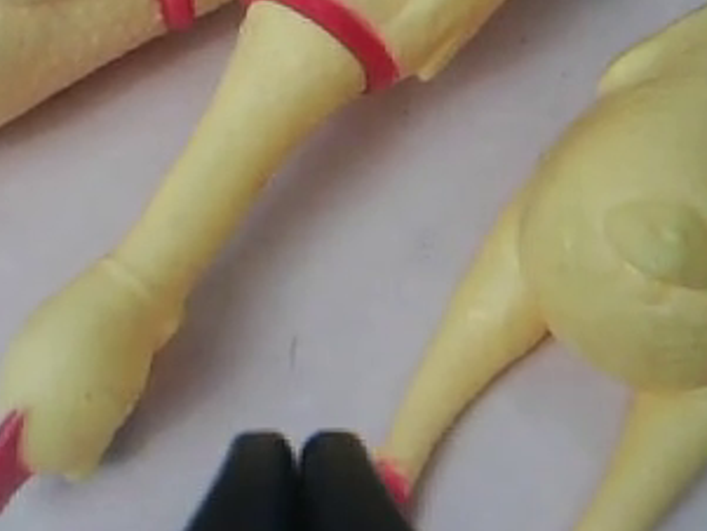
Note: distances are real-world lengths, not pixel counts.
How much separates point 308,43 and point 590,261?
0.308ft

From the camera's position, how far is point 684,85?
0.996 feet

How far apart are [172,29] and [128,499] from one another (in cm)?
16.0

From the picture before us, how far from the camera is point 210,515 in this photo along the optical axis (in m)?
0.097

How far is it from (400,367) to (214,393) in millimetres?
56

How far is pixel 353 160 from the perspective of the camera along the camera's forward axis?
37.4cm

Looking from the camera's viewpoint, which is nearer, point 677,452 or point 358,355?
point 677,452

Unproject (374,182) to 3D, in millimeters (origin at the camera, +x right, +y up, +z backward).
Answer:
(7, 27, -371)

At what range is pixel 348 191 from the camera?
37.0cm

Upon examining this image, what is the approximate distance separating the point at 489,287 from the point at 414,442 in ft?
0.160

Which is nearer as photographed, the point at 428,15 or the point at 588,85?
the point at 428,15

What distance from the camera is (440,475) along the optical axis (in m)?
0.337

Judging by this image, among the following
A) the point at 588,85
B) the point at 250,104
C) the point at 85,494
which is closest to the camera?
the point at 250,104

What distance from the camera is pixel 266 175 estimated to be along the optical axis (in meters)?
0.320

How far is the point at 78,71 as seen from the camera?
0.354 m

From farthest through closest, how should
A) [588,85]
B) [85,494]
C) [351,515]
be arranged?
[588,85] > [85,494] > [351,515]

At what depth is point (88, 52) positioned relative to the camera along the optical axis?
1.136 ft

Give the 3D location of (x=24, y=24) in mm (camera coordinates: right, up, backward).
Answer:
(-95, 69, -325)

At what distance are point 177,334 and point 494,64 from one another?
0.138 metres

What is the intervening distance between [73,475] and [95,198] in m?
0.097

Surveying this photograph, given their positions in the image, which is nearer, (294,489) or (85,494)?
(294,489)

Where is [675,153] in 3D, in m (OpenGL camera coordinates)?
(0.079, 0.028, -0.289)

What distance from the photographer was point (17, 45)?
1.077 ft
